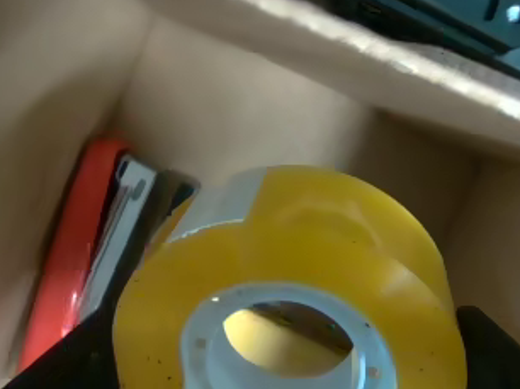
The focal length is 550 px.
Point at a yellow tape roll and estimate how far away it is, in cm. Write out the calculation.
Position in the image: (293, 235)
Endpoints: (117, 307), (450, 305)
Size in pixels = sqrt((450 - 117)**2 + (307 - 305)**2) = 333 px
Real size ~ 4.8 cm
Depth = focal length * real size / size in pixels = 550 * 4.8 / 333 = 7.9 cm
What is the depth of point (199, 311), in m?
0.08
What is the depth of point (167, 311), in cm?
8.0
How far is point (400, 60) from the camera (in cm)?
10.3
